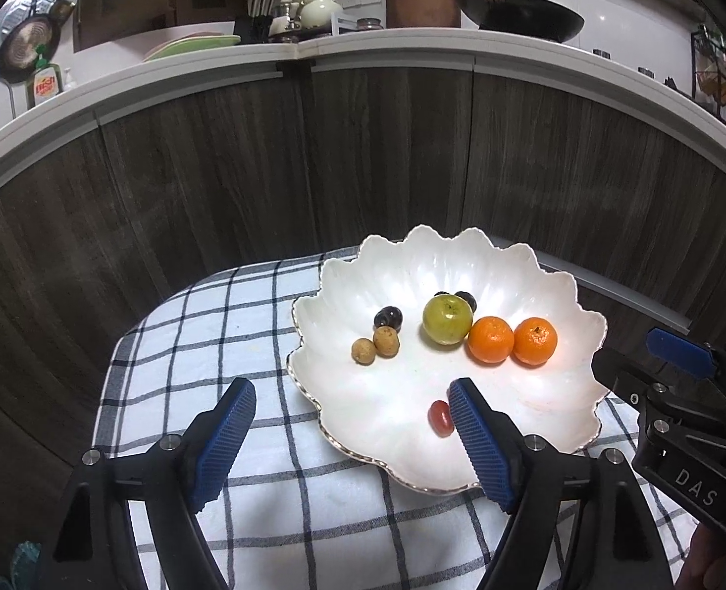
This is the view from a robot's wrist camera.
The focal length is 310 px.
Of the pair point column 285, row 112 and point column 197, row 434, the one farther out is point column 285, row 112.
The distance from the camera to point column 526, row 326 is 25.5 centimeters.
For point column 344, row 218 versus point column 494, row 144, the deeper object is point column 344, row 218.
